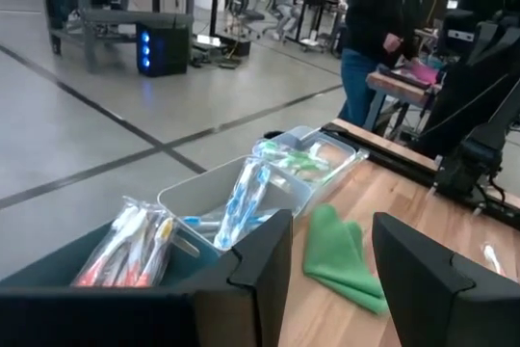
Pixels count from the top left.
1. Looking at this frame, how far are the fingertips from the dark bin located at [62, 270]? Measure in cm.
32.1 centimetres.
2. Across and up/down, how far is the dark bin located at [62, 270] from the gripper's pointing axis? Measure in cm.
Left: 24.8 centimetres; down: 13.3 centimetres.
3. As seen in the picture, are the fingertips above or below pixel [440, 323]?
Above.
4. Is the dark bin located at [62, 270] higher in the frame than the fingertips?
No.
